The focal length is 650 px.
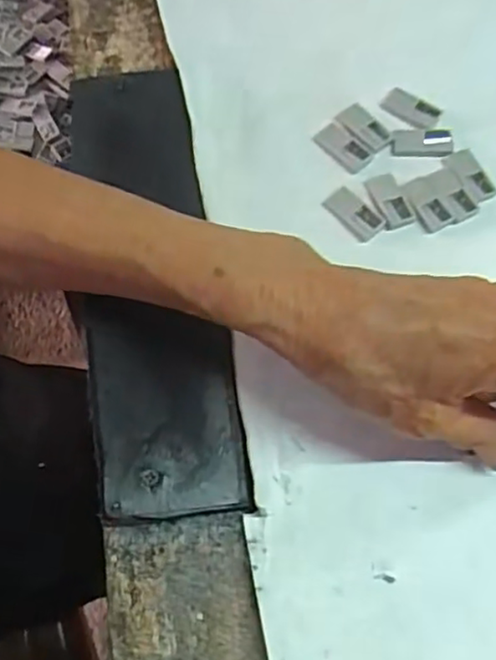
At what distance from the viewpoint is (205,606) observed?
24.4cm

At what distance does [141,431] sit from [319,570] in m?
0.088

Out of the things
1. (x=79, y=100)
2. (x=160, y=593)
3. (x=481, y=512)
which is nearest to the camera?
(x=160, y=593)

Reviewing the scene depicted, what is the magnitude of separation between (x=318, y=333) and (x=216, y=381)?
6.5 cm

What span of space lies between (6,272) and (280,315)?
4.35 inches

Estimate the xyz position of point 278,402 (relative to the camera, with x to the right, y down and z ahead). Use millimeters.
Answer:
(12, 32, 277)

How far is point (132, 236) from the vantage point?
0.232 metres

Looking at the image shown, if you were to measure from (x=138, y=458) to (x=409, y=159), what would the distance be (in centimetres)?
19.7

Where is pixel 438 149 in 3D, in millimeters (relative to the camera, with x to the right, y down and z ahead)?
(89, -85, 336)

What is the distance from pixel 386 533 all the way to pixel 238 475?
6.3 cm

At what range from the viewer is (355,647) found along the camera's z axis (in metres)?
0.239

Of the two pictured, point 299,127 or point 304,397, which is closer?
point 304,397

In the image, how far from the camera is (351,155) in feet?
1.085

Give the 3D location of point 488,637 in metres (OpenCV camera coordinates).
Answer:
(0.089, 0.117, 0.250)

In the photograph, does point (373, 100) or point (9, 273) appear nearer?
point (9, 273)

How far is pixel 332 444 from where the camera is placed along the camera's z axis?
0.276 m

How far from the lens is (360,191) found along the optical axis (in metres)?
0.323

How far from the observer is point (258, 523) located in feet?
0.836

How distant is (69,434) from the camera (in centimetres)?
33.1

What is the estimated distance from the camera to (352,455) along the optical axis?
0.275m

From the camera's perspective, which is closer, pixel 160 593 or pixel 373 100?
pixel 160 593

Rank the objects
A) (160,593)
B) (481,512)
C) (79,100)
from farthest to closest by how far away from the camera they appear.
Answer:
(79,100) → (481,512) → (160,593)

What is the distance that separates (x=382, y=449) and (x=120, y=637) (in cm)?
13.0
